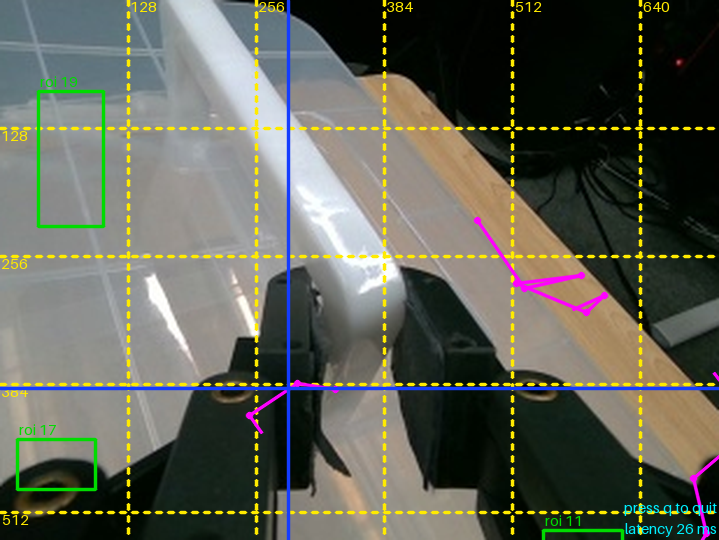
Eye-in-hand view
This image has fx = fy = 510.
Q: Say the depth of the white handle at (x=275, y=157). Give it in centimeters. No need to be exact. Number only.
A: 12
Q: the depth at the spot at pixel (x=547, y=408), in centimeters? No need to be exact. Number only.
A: 7
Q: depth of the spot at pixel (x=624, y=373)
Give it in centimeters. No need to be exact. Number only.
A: 41
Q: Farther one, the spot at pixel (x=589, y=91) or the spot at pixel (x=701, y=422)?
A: spot at pixel (x=589, y=91)
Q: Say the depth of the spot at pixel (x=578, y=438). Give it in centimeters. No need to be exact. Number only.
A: 6
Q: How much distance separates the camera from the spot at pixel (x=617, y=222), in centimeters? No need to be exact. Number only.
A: 160
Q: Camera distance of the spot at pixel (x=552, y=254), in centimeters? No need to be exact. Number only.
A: 47
